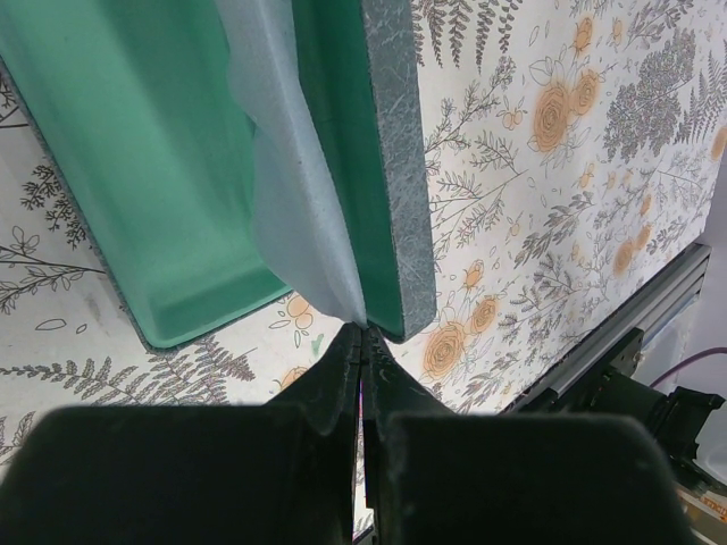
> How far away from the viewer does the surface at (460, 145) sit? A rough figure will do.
Around 251 mm.
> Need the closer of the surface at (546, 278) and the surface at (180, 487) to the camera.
The surface at (180, 487).
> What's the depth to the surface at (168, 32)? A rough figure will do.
Around 146 mm.
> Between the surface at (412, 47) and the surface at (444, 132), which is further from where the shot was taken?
The surface at (444, 132).
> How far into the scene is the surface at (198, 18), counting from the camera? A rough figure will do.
Around 149 mm.
